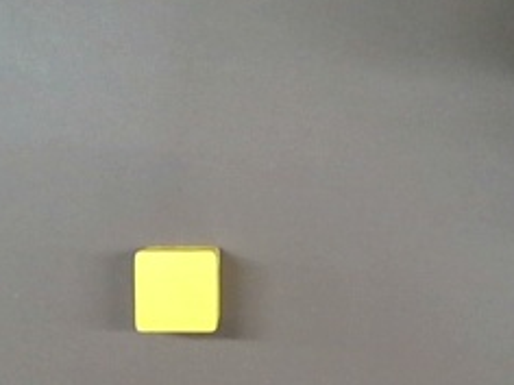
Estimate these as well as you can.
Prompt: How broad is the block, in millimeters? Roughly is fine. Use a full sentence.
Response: The block has a width of 50 millimetres.

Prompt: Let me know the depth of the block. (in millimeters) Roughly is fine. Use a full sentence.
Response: The estimated depth of the block from the camera is 503 millimetres.

